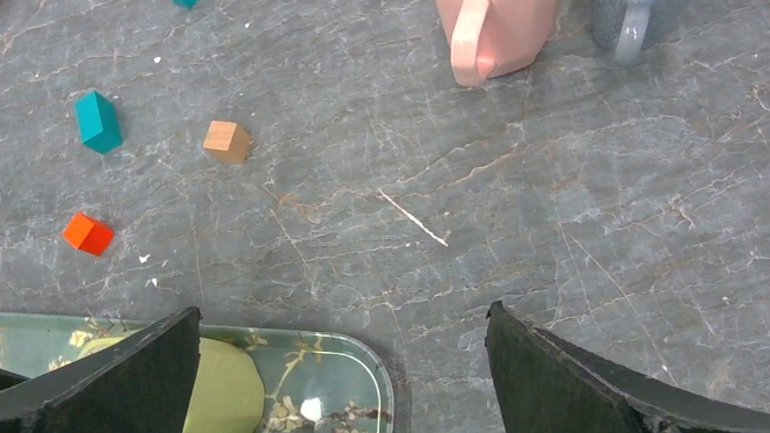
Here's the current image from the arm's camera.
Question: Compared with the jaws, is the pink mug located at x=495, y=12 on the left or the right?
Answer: Right, no doubt.

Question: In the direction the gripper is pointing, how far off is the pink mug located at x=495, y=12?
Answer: 0.211m more.

